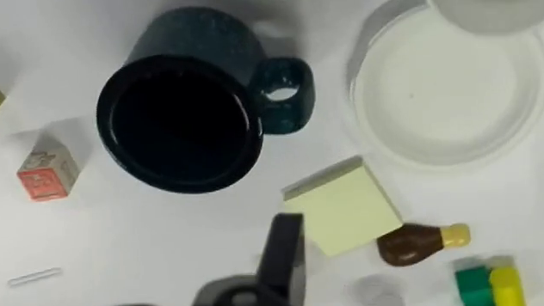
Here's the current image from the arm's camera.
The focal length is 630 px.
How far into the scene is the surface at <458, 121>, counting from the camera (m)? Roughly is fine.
About 0.49 meters
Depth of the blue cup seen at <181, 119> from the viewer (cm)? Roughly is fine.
About 45 centimeters
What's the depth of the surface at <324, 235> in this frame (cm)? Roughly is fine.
About 56 centimeters
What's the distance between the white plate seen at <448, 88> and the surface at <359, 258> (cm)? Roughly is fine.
About 19 centimeters
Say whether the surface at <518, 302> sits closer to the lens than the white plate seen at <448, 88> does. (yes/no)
No
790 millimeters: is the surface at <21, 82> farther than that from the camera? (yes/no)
No
